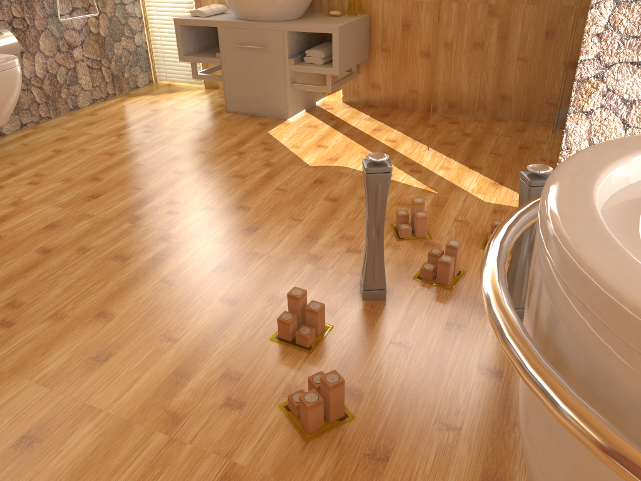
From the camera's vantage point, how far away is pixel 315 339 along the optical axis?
1629 millimetres

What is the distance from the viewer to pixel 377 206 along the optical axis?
1.64m

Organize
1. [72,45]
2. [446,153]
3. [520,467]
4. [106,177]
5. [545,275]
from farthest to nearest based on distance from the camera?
[72,45], [446,153], [106,177], [520,467], [545,275]

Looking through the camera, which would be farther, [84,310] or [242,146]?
[242,146]

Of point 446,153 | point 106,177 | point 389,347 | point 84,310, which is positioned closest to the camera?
point 389,347

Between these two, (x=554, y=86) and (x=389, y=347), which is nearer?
(x=389, y=347)

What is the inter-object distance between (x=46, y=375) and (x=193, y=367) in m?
0.40

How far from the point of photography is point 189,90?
419cm

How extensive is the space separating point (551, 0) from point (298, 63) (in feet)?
4.65

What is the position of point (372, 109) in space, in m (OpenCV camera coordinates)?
(0.34, -0.86, 3.66)

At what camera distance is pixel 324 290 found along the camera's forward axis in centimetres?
185

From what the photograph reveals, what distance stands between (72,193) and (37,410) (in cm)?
140

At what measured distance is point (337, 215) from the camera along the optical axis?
7.64 feet

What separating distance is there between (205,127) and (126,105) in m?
0.83

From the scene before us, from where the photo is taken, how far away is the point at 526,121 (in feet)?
10.2

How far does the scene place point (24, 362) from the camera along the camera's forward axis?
1570 mm

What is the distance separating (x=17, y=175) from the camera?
9.15 ft

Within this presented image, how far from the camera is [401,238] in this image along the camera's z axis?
7.04 ft

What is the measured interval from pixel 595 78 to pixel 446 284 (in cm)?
95

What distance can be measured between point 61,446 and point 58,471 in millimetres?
72

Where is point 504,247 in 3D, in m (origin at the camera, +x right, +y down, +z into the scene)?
(0.32, 0.01, 0.95)

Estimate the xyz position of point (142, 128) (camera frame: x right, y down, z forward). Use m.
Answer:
(-1.09, -0.69, 3.41)

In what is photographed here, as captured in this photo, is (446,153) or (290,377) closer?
(290,377)
